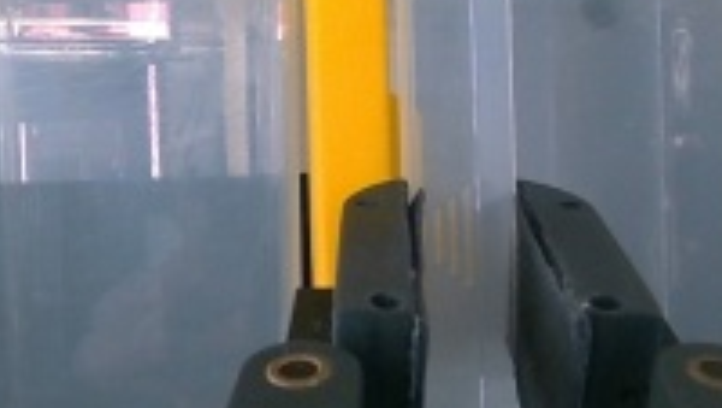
nearer the camera, point (34, 279) or point (420, 81): point (420, 81)
distance from camera to point (456, 229): 9 cm
point (45, 9)-point (611, 359) closer to camera: point (611, 359)
point (337, 214) z-depth: 10 cm
